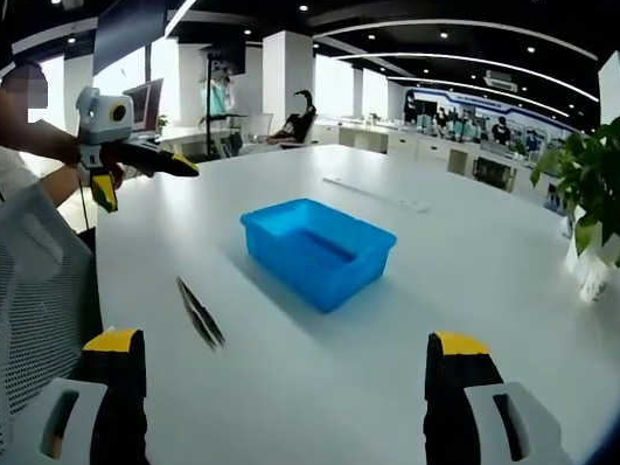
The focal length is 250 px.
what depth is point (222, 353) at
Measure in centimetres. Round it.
Approx. 19 cm.
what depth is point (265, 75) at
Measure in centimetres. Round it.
Approx. 381 cm.
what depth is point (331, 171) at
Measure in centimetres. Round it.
Approx. 77 cm.
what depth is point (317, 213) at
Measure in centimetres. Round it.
Approx. 37 cm.
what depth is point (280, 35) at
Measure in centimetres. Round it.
Approx. 329 cm.
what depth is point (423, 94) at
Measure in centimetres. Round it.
Approx. 464 cm.
